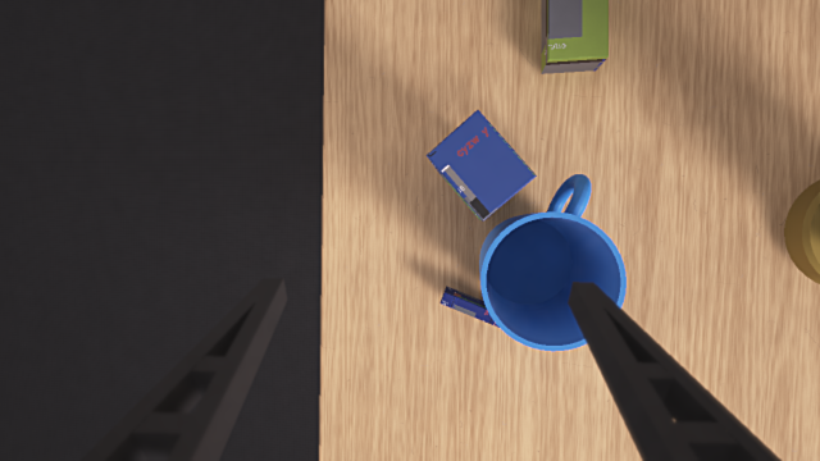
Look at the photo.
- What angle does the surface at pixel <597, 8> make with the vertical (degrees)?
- About 90 degrees.
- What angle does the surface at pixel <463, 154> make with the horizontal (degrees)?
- About 0 degrees.
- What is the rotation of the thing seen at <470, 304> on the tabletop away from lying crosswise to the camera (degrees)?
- About 21 degrees.
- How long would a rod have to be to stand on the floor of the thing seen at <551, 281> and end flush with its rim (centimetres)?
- About 10.5 cm.
